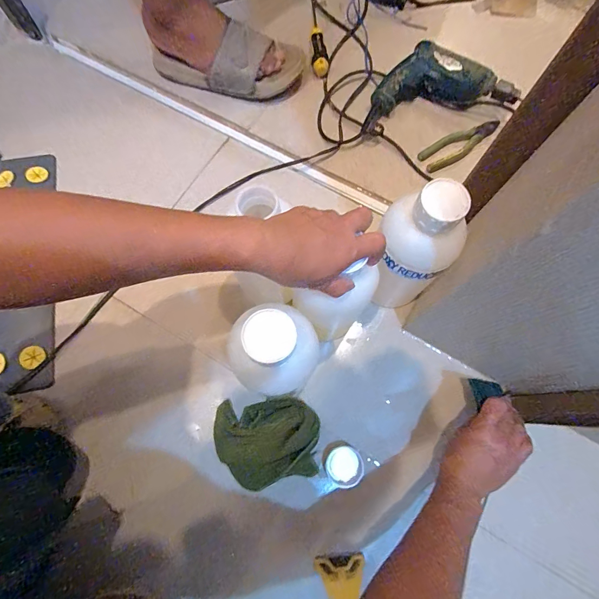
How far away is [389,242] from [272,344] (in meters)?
0.183

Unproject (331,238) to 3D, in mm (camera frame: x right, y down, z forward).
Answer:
(27, -52, 300)

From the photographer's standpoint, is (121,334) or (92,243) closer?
(92,243)

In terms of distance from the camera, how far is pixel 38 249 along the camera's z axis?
212mm

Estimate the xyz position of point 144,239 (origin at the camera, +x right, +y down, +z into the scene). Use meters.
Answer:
(-0.104, -0.040, 0.239)

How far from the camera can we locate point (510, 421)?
1.341 ft

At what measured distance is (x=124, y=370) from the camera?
1.704ft

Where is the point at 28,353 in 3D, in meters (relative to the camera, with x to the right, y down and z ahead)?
(-0.384, 0.077, 0.504)

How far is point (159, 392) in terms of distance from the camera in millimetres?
511

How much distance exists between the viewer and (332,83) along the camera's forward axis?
69.7 centimetres

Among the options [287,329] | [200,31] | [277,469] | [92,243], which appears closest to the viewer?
[92,243]

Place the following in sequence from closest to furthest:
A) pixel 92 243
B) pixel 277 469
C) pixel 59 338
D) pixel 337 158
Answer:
pixel 92 243 < pixel 277 469 < pixel 59 338 < pixel 337 158

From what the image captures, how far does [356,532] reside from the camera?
1.504ft

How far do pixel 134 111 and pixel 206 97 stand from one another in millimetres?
134

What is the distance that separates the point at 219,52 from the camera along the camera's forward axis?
2.074ft

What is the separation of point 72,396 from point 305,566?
1.266 ft

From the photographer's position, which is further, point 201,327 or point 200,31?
point 200,31

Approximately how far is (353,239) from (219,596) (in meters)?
0.457

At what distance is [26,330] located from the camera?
1.680 feet

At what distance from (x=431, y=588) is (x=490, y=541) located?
61.2 cm

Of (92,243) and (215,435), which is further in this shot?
(215,435)

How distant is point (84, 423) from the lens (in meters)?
0.492

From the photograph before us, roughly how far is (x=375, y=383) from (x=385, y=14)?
801 mm
